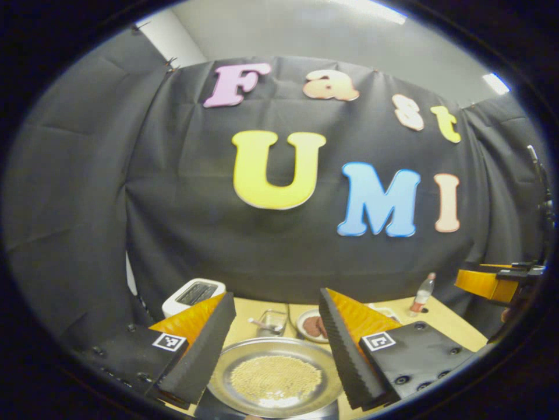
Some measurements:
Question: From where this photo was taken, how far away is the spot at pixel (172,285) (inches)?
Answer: 28.0 in

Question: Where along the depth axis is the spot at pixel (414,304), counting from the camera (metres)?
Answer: 0.518 m

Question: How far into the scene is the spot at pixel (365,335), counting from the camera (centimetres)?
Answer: 6.5 cm

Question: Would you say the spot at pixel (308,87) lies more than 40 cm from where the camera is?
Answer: yes

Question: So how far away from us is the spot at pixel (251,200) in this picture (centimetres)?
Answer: 67.7 cm

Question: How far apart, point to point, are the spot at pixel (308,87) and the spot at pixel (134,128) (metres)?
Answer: 0.895 m

